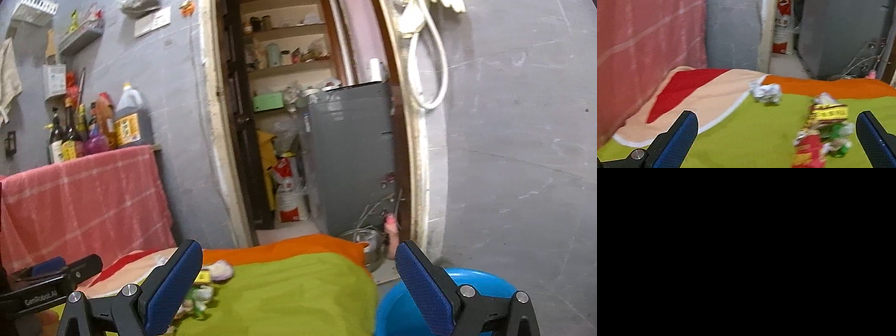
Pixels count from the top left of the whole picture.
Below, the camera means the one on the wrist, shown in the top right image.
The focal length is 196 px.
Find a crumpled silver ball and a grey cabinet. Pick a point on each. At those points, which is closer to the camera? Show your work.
Crumpled silver ball: at (767, 93), depth ~ 29.8 cm
Grey cabinet: at (847, 14), depth ~ 109.4 cm
Compare the depths: 29.8 < 109.4
Answer: crumpled silver ball
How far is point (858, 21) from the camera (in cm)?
111.2
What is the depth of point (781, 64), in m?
1.559
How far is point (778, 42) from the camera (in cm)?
167.9
